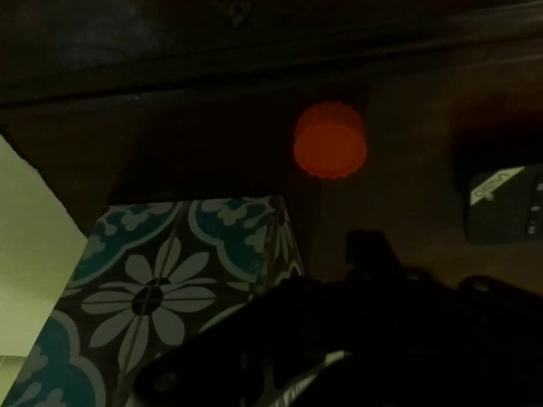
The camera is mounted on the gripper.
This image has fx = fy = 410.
The patterned box near [155, 294] lies at roughly 203 mm from the camera.
Pixel [166, 20] lies at roughly 169 mm from the camera.
Pixel [116, 228] lies at roughly 242 mm from the camera.
Pixel [229, 262] lies at roughly 208 mm from the camera.
